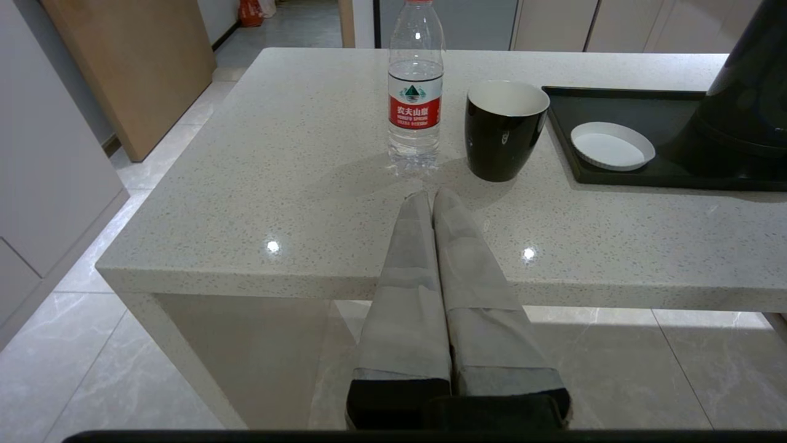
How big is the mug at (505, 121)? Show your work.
Physical span ≈ 12.1 cm
Endpoints: (501, 181), (509, 81)
Span in pixels = √((509 − 501)² + (181 − 81)²) = 100 px
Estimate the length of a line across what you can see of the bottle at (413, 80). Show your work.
Physical span ≈ 5.8 cm
Endpoints: (388, 80), (442, 82)
Span in pixels = √((442 − 388)² + (82 − 80)²) = 54 px
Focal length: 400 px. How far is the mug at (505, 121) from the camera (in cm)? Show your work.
Depth = focal length × physical span ÷ span in pixels = 400 × 12.1 ÷ 100 = 48.4 cm
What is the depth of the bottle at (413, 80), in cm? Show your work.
Depth = focal length × physical span ÷ span in pixels = 400 × 5.8 ÷ 54 = 43.0 cm
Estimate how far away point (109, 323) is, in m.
1.247
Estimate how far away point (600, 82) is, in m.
0.696
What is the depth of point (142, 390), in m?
1.100
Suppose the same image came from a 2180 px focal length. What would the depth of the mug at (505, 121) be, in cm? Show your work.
Depth = focal length × physical span ÷ span in pixels = 2180 × 12.1 ÷ 100 = 263.8 cm
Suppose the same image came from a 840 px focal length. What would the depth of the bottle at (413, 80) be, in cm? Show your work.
Depth = focal length × physical span ÷ span in pixels = 840 × 5.8 ÷ 54 = 90.2 cm
